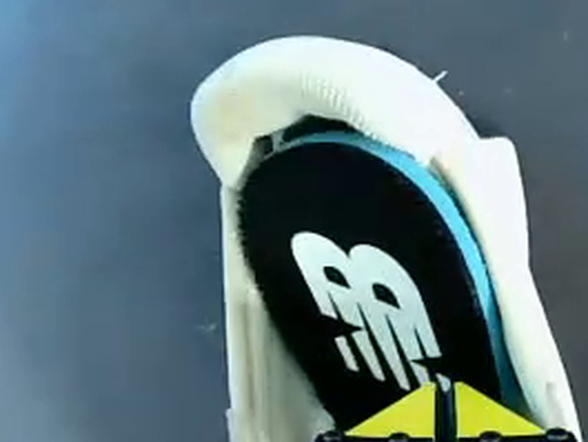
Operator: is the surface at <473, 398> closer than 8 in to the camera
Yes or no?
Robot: yes
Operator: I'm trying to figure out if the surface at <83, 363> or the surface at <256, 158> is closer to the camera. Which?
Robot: the surface at <256, 158>
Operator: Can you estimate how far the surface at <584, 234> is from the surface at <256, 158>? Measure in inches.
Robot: approx. 5.3 in
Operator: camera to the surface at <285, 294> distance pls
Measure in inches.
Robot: approx. 4.6 in
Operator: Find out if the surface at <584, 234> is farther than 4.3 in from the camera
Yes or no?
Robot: yes
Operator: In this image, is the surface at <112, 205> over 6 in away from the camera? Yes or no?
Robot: yes
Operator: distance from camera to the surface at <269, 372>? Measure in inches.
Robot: approx. 4.6 in
